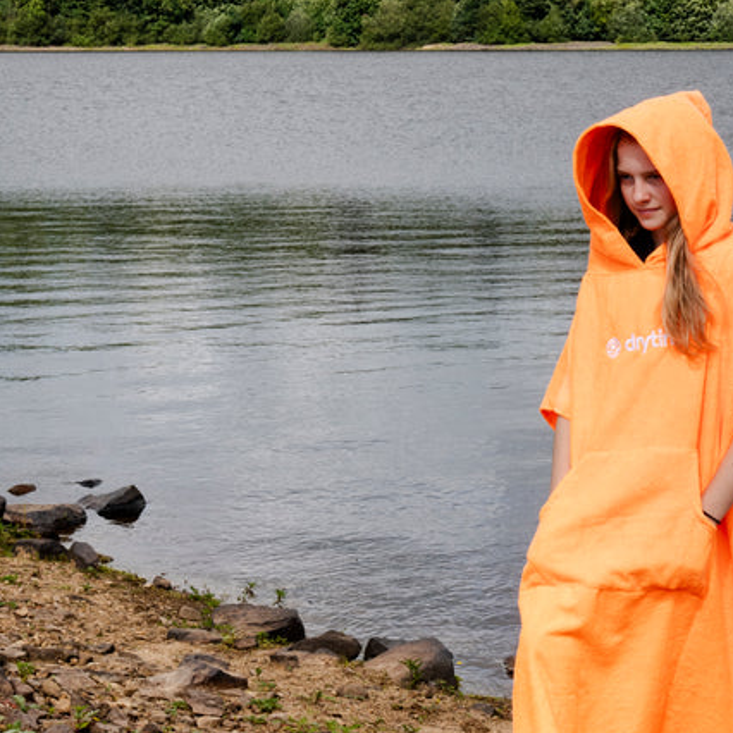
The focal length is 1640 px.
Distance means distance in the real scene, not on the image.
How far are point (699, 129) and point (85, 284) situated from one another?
19413 mm

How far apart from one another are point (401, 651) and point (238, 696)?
4.51 feet

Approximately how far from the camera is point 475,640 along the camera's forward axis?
964cm

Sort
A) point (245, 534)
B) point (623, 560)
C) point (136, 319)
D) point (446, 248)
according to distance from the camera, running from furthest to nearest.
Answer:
1. point (446, 248)
2. point (136, 319)
3. point (245, 534)
4. point (623, 560)

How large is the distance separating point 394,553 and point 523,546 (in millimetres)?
891

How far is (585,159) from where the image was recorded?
5051 millimetres

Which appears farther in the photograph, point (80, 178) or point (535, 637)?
point (80, 178)

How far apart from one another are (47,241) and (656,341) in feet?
82.3

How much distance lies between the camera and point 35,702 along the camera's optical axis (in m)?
6.96

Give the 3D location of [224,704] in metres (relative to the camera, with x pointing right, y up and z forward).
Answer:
(-0.64, -1.53, 7.53)

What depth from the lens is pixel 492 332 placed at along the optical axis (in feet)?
63.2

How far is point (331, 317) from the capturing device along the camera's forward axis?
20.7 m

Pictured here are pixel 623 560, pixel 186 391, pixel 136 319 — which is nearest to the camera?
pixel 623 560

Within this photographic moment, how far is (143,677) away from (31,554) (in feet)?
10.3

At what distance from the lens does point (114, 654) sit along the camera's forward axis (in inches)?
329

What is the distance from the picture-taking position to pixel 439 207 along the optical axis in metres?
34.2

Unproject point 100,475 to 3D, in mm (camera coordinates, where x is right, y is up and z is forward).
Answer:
(-2166, -889, 13489)

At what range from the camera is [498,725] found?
26.0 feet

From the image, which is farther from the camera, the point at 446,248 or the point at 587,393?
the point at 446,248

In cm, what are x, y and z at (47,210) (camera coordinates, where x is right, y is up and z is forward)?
(-662, 323, 3417)

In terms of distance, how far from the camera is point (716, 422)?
4.72m

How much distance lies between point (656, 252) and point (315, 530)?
721cm

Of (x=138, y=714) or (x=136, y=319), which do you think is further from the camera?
(x=136, y=319)
